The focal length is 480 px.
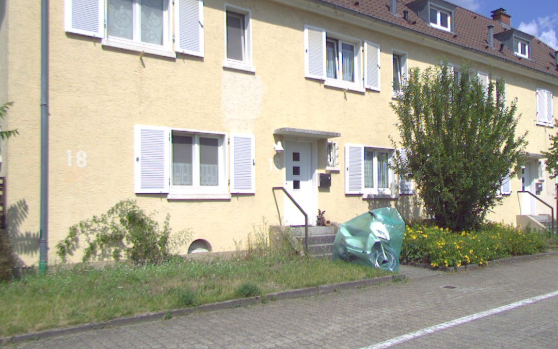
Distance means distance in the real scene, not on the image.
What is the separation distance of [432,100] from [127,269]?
7.94m

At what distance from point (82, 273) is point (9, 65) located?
382 cm

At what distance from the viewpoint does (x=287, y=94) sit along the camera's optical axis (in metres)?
12.1

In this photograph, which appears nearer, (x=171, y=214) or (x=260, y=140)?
(x=171, y=214)

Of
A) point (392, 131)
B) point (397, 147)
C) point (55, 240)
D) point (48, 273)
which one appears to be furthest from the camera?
point (392, 131)

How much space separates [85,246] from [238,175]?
3.53 metres

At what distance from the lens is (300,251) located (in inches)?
410

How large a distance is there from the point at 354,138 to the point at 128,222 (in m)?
6.46

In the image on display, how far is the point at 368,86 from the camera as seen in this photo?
44.8 ft

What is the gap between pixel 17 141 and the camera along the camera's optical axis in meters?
8.87

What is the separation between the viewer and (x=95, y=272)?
330 inches

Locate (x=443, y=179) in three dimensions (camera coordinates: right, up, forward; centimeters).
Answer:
(372, -11, 1064)

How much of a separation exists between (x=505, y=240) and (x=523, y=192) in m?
8.55

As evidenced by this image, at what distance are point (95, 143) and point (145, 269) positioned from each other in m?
2.62

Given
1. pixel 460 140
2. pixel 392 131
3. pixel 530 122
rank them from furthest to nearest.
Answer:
pixel 530 122 > pixel 392 131 > pixel 460 140

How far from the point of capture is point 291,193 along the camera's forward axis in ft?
40.3

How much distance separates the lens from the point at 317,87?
12623 millimetres

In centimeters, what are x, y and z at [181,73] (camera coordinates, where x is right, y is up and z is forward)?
(-209, 209, 1063)

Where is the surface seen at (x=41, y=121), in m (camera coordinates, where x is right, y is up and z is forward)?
(-4.23, 0.92, 9.00)

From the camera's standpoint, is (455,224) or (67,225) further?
(455,224)

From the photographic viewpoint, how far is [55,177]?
9.16 metres

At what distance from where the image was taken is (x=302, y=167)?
41.1ft

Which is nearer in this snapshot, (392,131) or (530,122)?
(392,131)
